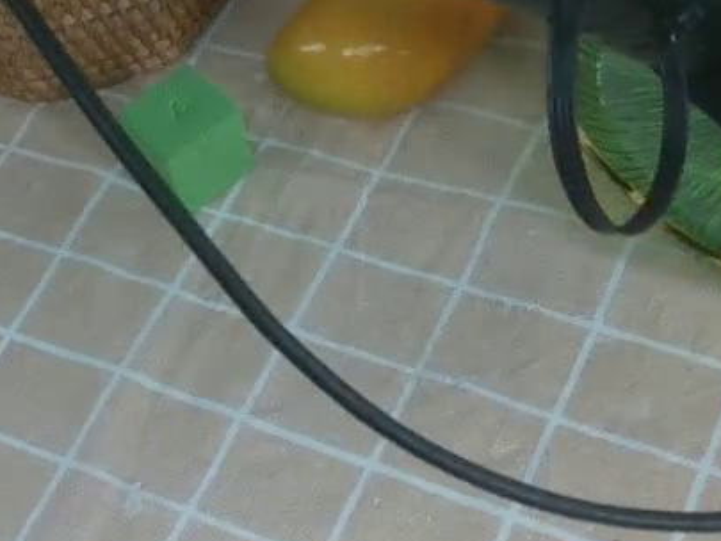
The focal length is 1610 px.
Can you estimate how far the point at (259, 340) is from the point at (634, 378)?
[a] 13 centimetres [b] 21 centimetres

a

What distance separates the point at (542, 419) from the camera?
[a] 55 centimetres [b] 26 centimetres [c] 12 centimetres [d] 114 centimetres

a

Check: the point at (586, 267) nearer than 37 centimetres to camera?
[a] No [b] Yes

a

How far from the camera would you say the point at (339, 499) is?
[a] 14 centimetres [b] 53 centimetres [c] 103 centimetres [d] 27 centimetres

b

